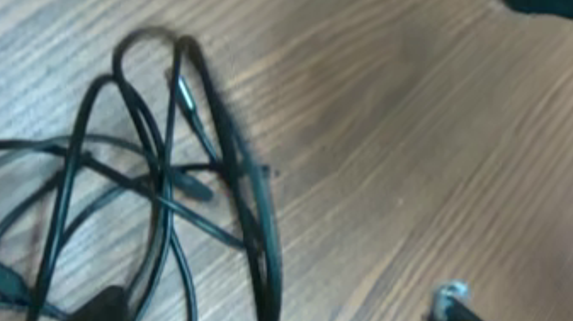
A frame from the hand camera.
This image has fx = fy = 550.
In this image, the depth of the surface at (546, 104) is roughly 0.49 m.
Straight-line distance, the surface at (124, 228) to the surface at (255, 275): 0.09 m.
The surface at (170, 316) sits 0.33 m from the camera.
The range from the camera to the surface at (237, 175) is 0.36 m.
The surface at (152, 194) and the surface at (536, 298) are 0.32 m apart.
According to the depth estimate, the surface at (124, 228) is 0.32 m from the camera.
